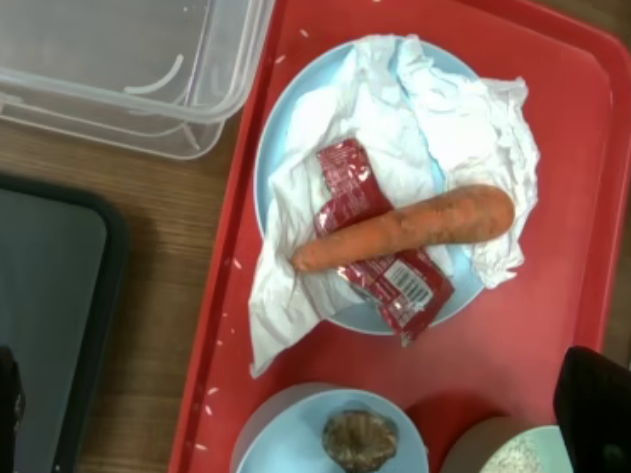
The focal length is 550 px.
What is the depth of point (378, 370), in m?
0.359
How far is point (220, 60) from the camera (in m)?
0.324
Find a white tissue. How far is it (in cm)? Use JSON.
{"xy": [456, 113], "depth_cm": 35.5}
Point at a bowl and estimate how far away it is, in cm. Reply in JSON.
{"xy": [279, 456], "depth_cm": 33.2}
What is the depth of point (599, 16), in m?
0.426
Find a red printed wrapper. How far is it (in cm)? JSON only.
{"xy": [403, 281], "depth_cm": 34.4}
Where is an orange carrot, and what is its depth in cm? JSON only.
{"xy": [468, 215], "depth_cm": 33.6}
